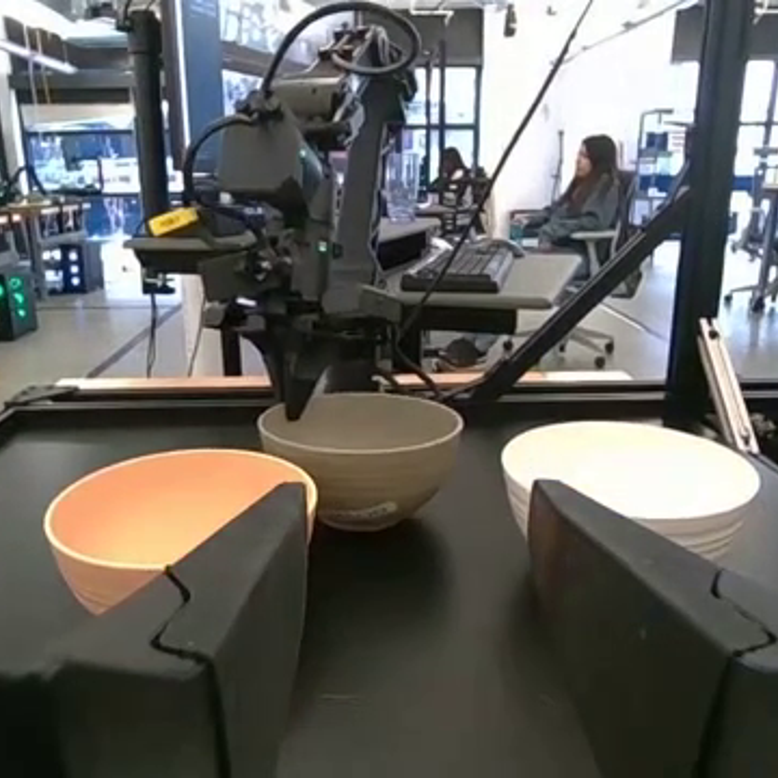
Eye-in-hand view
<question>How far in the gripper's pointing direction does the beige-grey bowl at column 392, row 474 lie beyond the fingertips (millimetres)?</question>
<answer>333 millimetres</answer>
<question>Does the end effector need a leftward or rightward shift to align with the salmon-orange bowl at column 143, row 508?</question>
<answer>left</answer>
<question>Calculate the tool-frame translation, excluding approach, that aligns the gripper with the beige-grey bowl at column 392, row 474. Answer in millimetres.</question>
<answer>12 millimetres right; 157 millimetres down</answer>
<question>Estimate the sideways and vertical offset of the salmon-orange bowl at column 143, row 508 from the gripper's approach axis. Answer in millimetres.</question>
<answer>150 millimetres left; 168 millimetres down</answer>
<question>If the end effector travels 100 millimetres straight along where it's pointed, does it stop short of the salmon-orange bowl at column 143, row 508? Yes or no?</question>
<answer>yes</answer>
